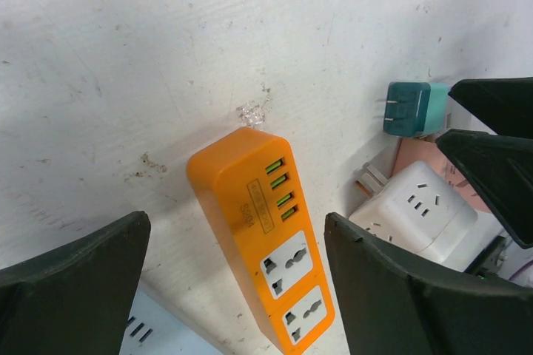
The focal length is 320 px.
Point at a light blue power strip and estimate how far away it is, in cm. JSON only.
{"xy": [159, 336], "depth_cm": 15.8}
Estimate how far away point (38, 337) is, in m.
0.072
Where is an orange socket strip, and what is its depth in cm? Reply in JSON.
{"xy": [242, 173], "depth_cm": 15.6}
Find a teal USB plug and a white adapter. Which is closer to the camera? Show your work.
Teal USB plug: pixel (414, 116), depth ≈ 24.2 cm
White adapter: pixel (417, 214), depth ≈ 21.4 cm
Depths: 21.4 < 24.2
Closer to the camera: white adapter
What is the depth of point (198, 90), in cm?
16.5
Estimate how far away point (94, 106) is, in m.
0.140
